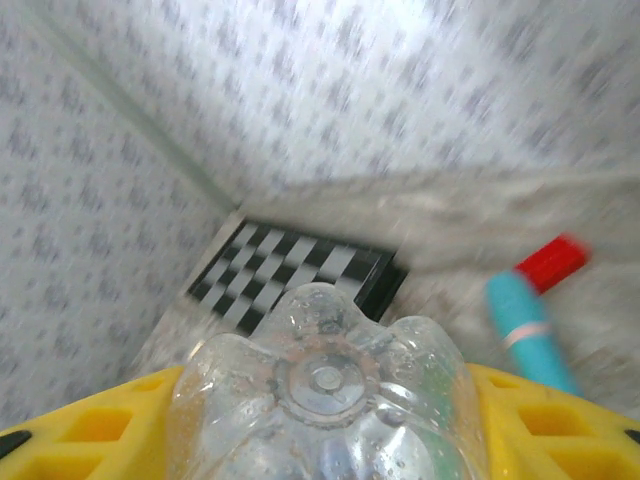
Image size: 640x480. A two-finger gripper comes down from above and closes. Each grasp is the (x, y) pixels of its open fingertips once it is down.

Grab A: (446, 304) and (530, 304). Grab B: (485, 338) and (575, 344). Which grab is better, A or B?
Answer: B

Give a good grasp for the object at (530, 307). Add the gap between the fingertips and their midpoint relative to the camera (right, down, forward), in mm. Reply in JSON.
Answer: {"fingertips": [[479, 301], [560, 308]], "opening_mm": 74, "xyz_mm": [191, 63, 378]}

